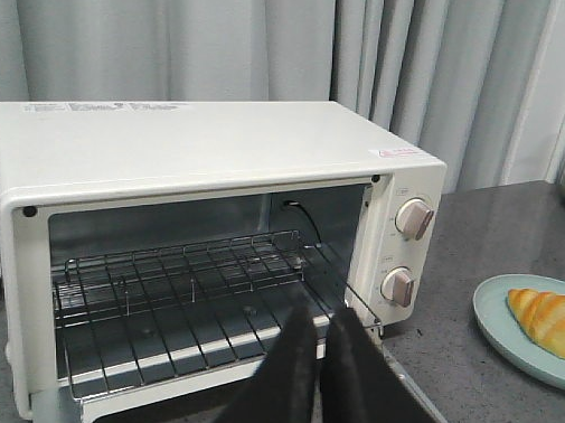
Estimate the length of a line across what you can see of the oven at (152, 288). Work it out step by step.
True size: about 33.5 cm
Endpoints: (5, 292), (418, 283)
Size in the image = sqrt((418 - 5)^2 + (292 - 283)^2) = 413 px
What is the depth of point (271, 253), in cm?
63.3
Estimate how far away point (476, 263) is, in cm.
75.8
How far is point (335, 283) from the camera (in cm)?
55.7
